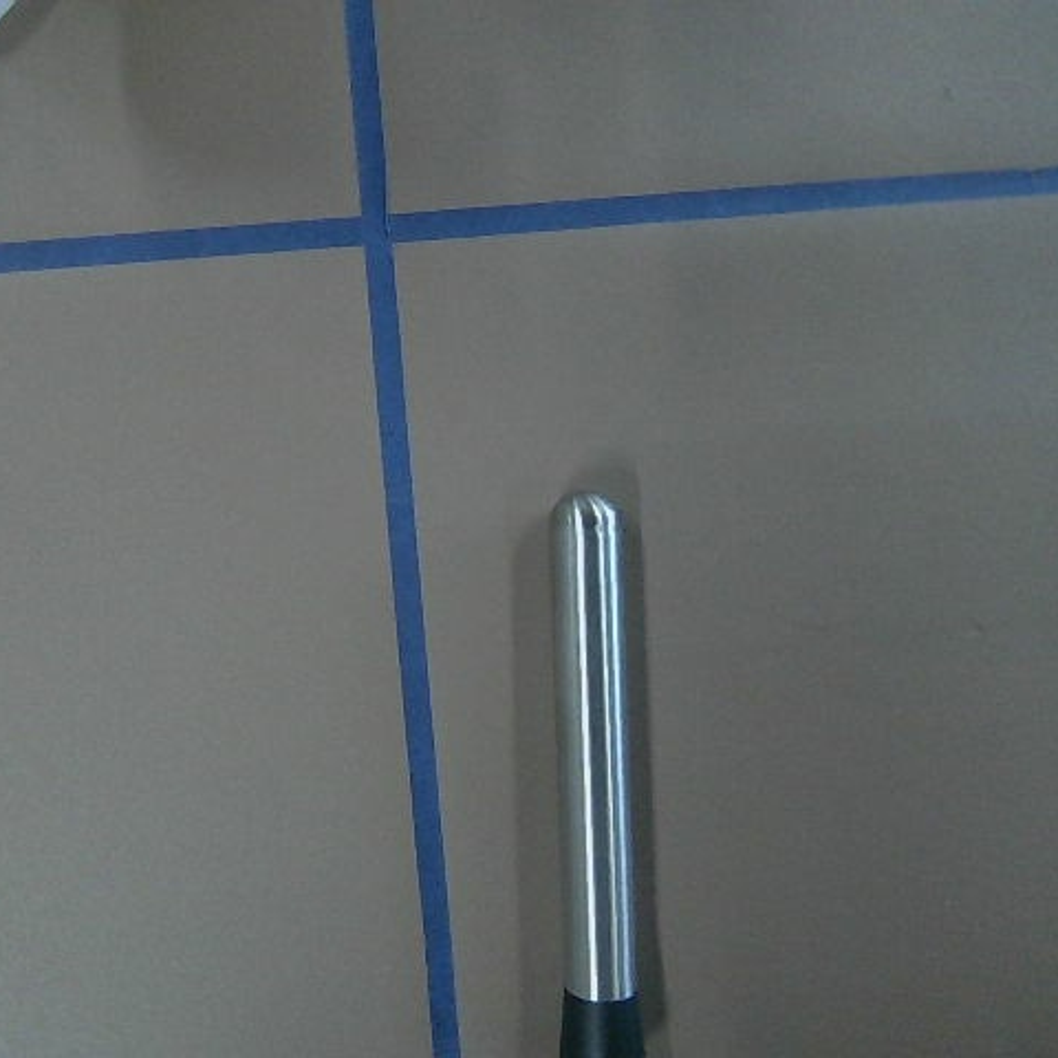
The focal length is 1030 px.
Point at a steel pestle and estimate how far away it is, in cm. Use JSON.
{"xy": [596, 752], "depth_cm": 36.1}
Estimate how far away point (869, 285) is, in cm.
36.3
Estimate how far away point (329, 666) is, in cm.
36.1
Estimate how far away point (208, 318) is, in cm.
35.2
